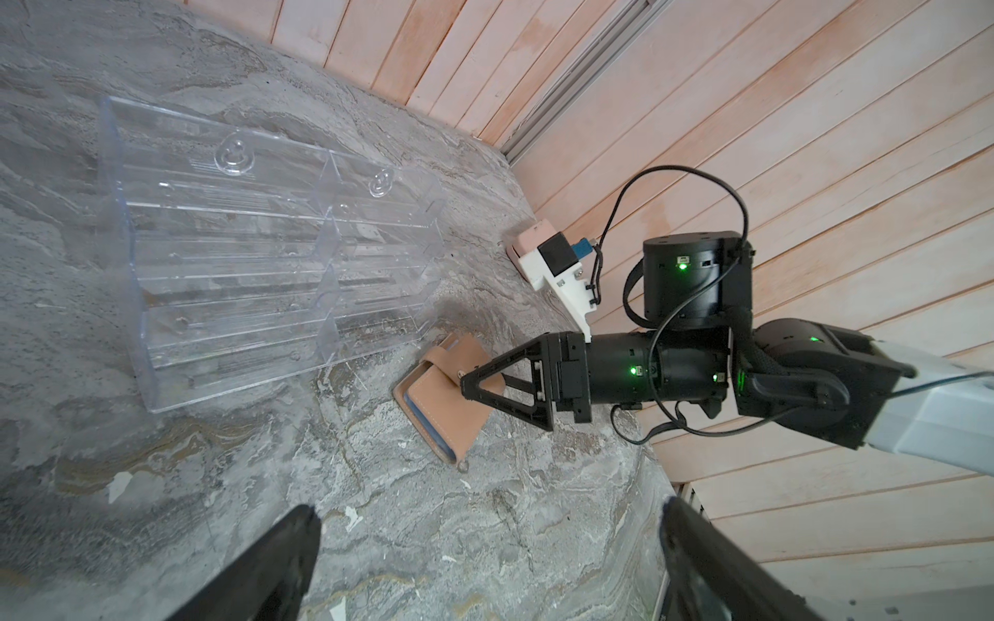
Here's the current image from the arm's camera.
How far to go forward till I'm level with the wallet near (447, 419)? (Unit: centimeters)
=> 16.6
How far does the wallet near (447, 419) sit to either side of the jaws? (Unit: centimeters)
=> 3.5 to the left
